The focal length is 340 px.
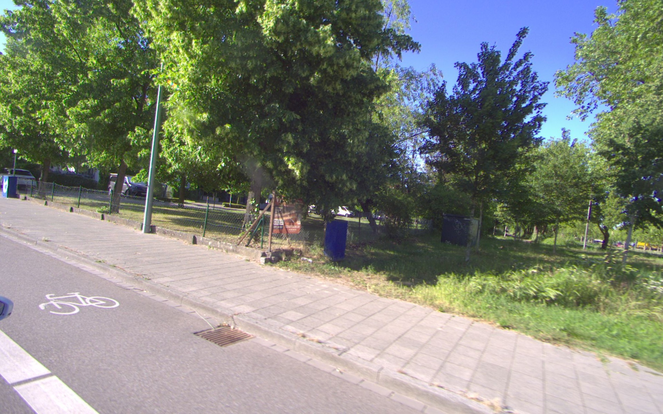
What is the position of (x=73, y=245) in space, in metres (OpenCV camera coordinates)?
(-5.57, 0.60, 7.31)

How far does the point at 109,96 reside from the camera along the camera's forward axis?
10790 mm

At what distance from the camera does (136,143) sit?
10595mm

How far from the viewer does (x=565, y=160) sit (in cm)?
2033

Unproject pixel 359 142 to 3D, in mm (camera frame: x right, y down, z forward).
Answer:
(582, -1570, 7534)

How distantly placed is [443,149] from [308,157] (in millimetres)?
4118

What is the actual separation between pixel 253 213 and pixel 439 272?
4.91 m

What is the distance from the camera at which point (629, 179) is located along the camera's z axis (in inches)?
444

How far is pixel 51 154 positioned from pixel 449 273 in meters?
18.4

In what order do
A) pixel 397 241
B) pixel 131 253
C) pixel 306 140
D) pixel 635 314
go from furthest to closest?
pixel 397 241
pixel 306 140
pixel 131 253
pixel 635 314

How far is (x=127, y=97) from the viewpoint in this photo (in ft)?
37.1

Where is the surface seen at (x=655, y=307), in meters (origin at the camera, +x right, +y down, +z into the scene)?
(5.85, 1.59, 6.17)

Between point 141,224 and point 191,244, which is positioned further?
point 141,224

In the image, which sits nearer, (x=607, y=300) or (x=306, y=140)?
(x=607, y=300)

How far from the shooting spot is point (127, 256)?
678 centimetres

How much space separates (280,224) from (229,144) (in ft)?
6.63

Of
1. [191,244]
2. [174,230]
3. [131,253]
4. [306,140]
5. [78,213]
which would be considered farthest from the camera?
[78,213]

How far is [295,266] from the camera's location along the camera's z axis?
7.35 m

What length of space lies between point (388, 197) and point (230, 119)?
31.8 ft

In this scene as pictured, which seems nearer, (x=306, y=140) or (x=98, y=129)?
(x=306, y=140)

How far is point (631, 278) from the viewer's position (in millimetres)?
7270

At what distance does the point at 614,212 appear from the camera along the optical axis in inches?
1188

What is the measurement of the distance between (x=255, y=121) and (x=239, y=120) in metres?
0.45
